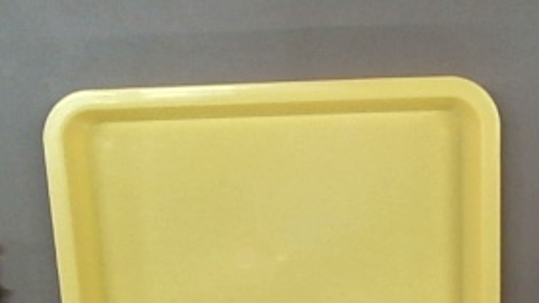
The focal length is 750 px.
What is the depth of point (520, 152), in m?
0.575
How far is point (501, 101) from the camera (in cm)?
56.7
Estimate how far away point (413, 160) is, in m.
0.576
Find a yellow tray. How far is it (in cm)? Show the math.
Location: (278, 251)
Opposite edges: (59, 262), (498, 247)
Size in pixels = √((498 − 59)² + (262 − 247)²) = 439 px
True size ≈ 33.4 cm
Depth = focal length × true size / size in pixels = 750 × 33.4 / 439 = 57.1 cm
